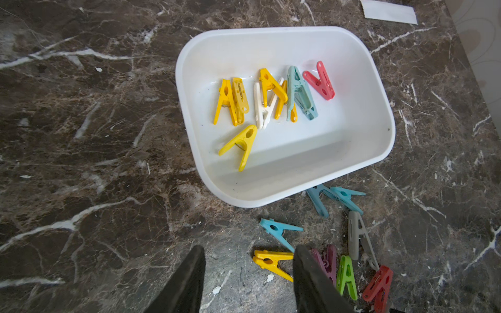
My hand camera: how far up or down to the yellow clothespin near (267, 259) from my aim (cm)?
down 10.8 centimeters
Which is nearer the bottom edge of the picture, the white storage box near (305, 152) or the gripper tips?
the gripper tips
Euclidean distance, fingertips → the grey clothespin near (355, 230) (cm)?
20.8 centimeters
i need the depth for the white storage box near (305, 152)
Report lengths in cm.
24.8 centimeters
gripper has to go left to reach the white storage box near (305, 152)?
no
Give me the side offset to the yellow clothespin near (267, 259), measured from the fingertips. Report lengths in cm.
right 2.3 centimeters
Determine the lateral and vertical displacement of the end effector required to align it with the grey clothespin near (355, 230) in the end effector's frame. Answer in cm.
right 14.6 centimeters, down 10.3 centimeters
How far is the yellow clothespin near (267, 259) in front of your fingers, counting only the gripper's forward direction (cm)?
7.2 centimeters
